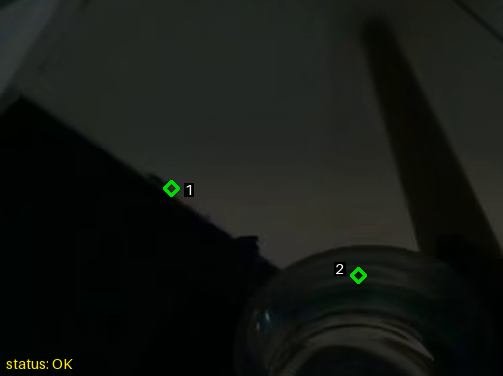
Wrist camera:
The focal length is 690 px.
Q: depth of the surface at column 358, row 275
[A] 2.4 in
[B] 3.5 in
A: [B]
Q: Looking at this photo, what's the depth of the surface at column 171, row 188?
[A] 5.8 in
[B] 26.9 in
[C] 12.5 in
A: [B]
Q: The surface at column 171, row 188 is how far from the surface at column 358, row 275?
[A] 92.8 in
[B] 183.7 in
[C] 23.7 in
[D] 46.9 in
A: [C]
